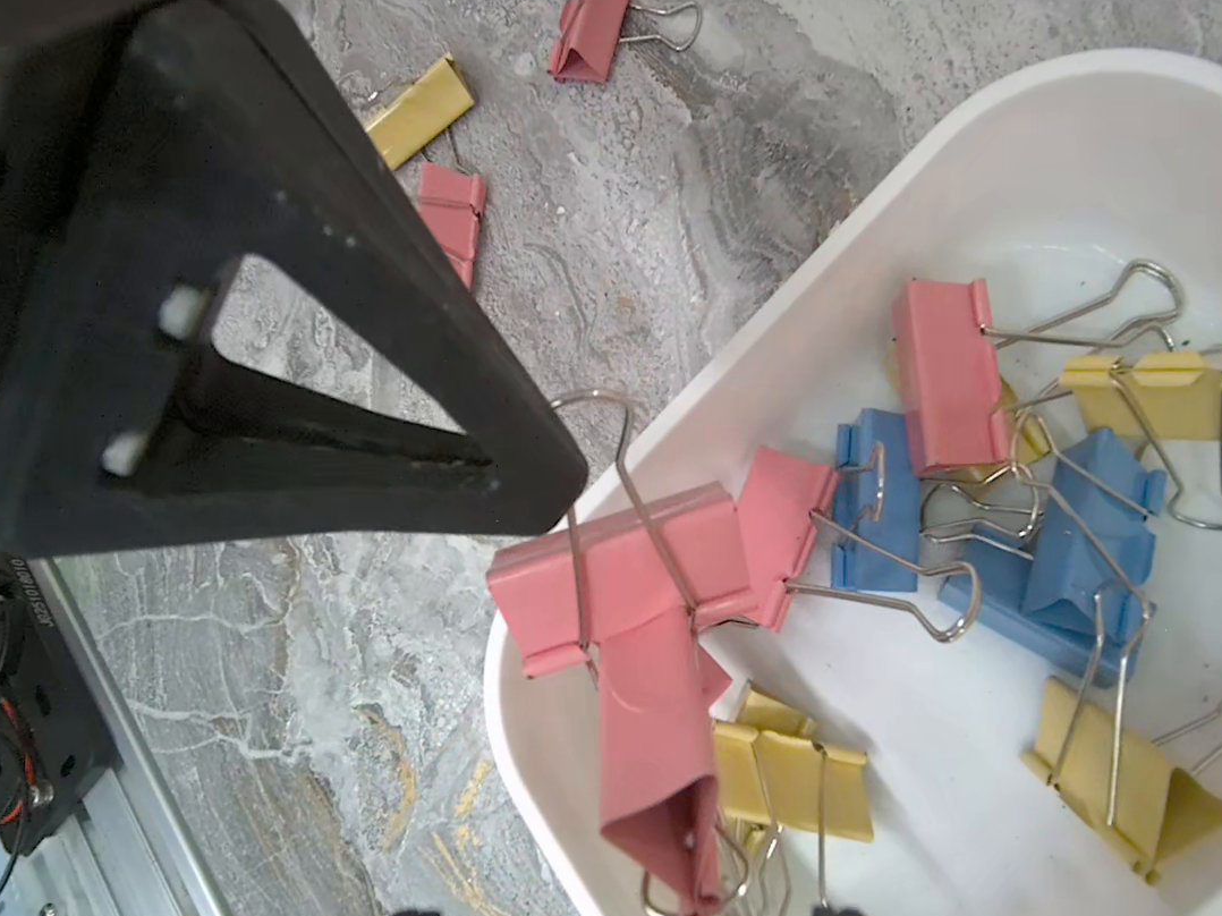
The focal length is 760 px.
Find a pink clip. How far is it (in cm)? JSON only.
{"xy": [943, 314], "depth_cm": 21.9}
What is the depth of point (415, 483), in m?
0.112
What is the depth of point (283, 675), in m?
0.326
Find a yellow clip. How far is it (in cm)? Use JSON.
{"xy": [430, 107], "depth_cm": 32.7}
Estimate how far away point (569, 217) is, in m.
0.310
